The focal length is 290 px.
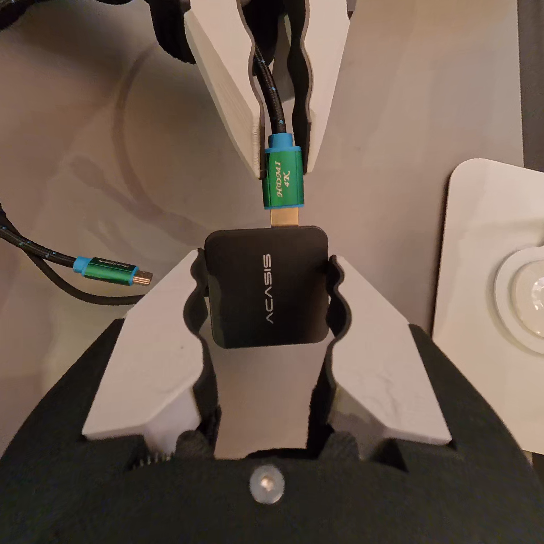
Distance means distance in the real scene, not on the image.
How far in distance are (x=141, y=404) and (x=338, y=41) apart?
0.16m

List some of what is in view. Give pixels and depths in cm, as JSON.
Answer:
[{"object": "green HDMI plug", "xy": [284, 178], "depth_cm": 13.7}, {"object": "grey table", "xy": [406, 89], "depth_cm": 27.9}, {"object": "black switch", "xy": [266, 287], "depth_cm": 14.4}]

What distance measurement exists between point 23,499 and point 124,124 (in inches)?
10.82

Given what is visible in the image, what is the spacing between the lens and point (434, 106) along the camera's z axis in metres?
0.28

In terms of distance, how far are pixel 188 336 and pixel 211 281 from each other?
0.200 ft

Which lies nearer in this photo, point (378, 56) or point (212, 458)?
point (212, 458)

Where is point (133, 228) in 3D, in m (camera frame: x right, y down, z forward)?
(-0.111, -0.034, 0.231)

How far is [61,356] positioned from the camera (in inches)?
8.06

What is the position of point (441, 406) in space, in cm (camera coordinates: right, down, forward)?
(3.9, 3.1, 6.6)

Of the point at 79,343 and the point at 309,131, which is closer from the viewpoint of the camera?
the point at 309,131

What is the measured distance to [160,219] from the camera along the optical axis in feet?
0.77

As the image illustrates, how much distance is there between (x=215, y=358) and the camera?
0.21m

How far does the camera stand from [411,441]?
0.06 metres

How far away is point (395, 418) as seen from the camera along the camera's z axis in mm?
63

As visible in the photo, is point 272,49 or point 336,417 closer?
point 336,417

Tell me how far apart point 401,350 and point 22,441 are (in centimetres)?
9.1

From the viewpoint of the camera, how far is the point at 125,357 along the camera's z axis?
0.08 meters

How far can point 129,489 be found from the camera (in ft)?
0.15
